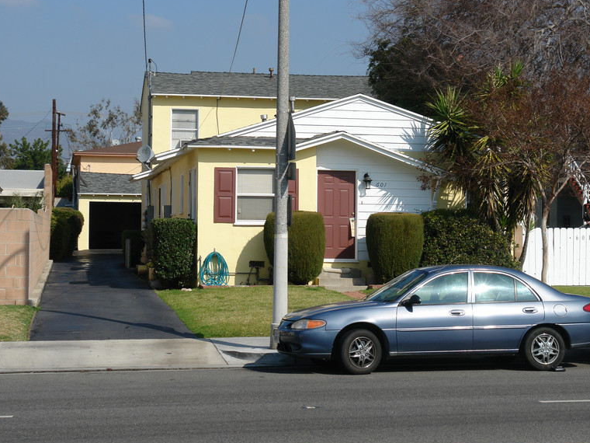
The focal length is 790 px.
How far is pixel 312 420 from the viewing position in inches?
307

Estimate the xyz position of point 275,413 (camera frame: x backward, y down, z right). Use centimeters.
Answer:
(-817, 197, -20)

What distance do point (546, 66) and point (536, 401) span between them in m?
15.7

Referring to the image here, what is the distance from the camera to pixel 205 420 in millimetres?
7829

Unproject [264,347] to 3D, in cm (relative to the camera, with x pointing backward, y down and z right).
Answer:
(-1236, 195, -47)

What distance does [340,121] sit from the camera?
21.9m

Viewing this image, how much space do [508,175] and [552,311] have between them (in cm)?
871

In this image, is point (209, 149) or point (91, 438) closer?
point (91, 438)

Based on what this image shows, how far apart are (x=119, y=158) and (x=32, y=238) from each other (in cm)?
3209

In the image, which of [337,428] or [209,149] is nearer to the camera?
[337,428]

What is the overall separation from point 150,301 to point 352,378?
8747mm

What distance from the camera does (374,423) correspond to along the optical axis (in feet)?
24.9

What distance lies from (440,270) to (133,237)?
66.2 ft

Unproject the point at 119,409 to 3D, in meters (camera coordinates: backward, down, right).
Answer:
(-8.43, 1.97, -1.84)

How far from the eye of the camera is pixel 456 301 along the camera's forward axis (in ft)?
35.4

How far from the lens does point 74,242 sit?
37.6 meters

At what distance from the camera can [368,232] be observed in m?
19.9

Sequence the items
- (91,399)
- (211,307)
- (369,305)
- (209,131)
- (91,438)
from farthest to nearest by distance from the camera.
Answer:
1. (209,131)
2. (211,307)
3. (369,305)
4. (91,399)
5. (91,438)

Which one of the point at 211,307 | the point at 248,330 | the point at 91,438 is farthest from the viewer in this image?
the point at 211,307

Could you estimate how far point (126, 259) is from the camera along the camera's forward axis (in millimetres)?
28477

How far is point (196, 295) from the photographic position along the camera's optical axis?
1847 cm

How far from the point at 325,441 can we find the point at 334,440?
10 cm
